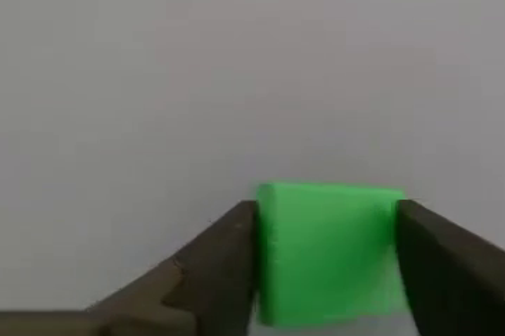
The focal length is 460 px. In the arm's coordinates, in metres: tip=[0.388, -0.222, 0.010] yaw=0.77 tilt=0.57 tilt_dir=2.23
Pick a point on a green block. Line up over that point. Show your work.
Green block: at (329, 252)
Going straight down, the gripper lands at: (323, 217)
Offset right in the picture ≈ -0.001 m
Offset up in the picture ≈ -0.008 m
Picture right, in the arm's axes = (cos(yaw), sin(yaw)) = (cos(0.77), sin(0.77)) = (0.718, 0.696)
Picture up, in the arm's axes = (-sin(yaw), cos(yaw)) = (-0.696, 0.718)
Move = offset right · picture right + offset up · picture up = -0.001 · (0.718, 0.696) + (-0.008) · (-0.696, 0.718) = (0.005, -0.006) m
Goal = tip + move = (0.388, -0.222) + (0.005, -0.006) = (0.393, -0.228) m
Length of the move = √(0.005² + (-0.006)²) = 0.008 m
Lined up before moving (within 0.02 m)? 0.008 < 0.02, so yes
